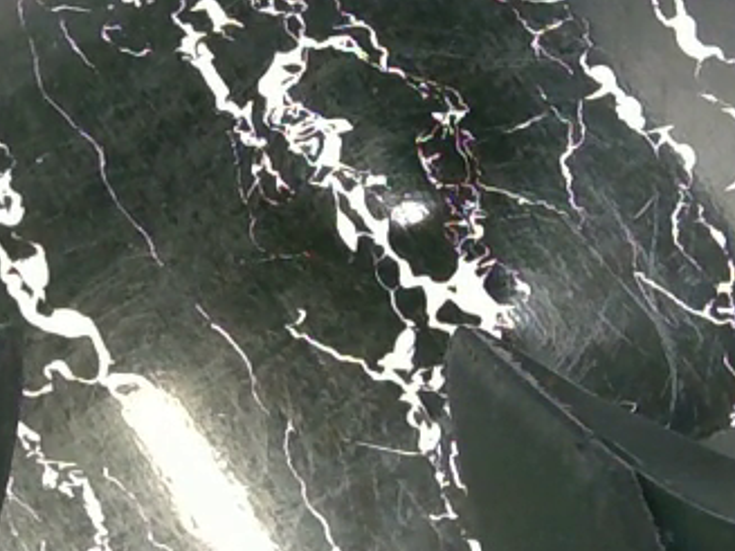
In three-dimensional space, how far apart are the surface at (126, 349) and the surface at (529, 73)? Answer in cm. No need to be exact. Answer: Just about 20 centimeters.
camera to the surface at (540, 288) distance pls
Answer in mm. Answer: Looks like 355 millimeters.
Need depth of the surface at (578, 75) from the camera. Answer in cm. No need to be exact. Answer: Approximately 35 centimeters.
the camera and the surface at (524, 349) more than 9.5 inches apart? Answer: yes
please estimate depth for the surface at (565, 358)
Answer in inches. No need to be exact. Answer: Approximately 14 inches.
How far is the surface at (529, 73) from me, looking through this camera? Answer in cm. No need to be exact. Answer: Its depth is about 35 centimeters.
